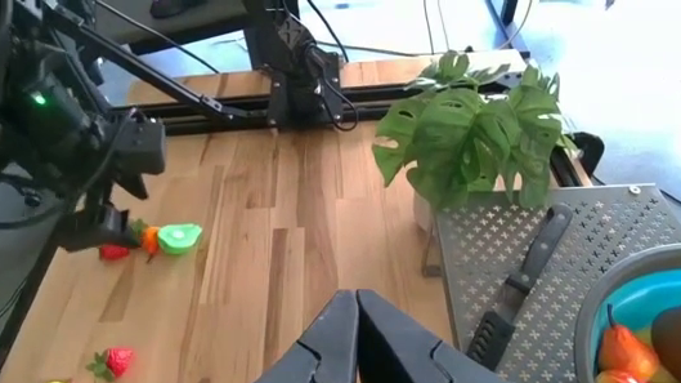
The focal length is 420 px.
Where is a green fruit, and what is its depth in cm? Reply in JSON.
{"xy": [179, 236], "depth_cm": 55.8}
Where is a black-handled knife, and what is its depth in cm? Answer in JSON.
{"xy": [494, 330], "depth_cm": 32.1}
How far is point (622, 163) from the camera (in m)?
1.74
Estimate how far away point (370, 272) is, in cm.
52.6
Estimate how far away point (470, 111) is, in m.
0.37
